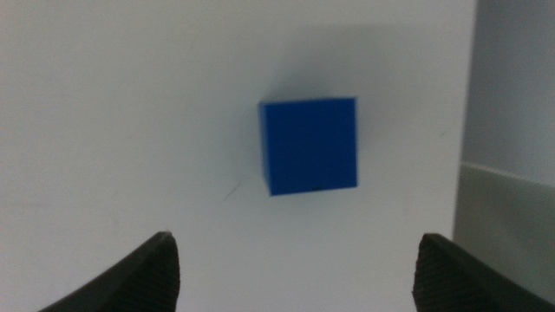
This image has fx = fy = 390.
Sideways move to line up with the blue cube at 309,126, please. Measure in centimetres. Measured sideways from the fingers, the position of the blue cube at 309,126 is 1.0 centimetres right.
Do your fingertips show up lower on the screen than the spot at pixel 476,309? No.
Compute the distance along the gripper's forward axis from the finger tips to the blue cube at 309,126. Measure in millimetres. The gripper's remaining advance to be level with the blue cube at 309,126 is 110 millimetres.
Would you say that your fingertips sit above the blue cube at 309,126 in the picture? No.
